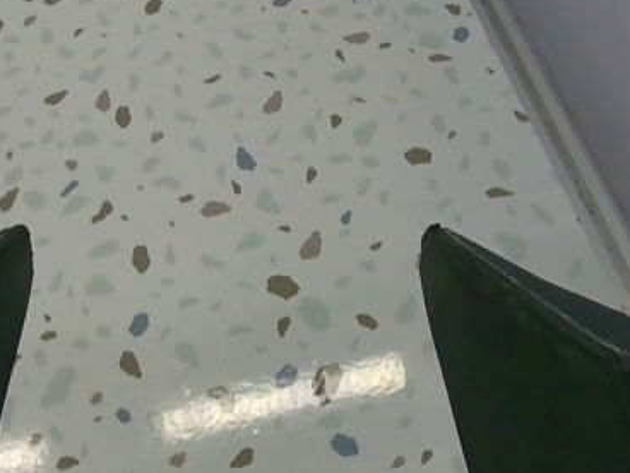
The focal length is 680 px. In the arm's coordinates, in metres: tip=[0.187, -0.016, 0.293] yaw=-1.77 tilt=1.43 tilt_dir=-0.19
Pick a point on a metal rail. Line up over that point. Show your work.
Metal rail: at (524, 69)
Spot straight below the gripper: (278, 451)
Error right in the image ≈ 0.199 m
Error up in the image ≈ 0.267 m
Image right, in the arm's axes = (cos(yaw), sin(yaw)) = (cos(-1.77), sin(-1.77)) = (-0.198, -0.980)
Image up, in the arm's axes = (-sin(yaw), cos(yaw)) = (0.980, -0.198)
Move = error right × image right + error up × image up = 0.199 × (-0.198, -0.980) + 0.267 × (0.980, -0.198) = (0.222, -0.248) m
New position = tip + move = (0.187, -0.016) + (0.222, -0.248) = (0.409, -0.264) m
Length of the move = √(0.222² + (-0.248)²) = 0.333 m
Already lined up (within 0.02 m)? 0.333 ≥ 0.02, so no
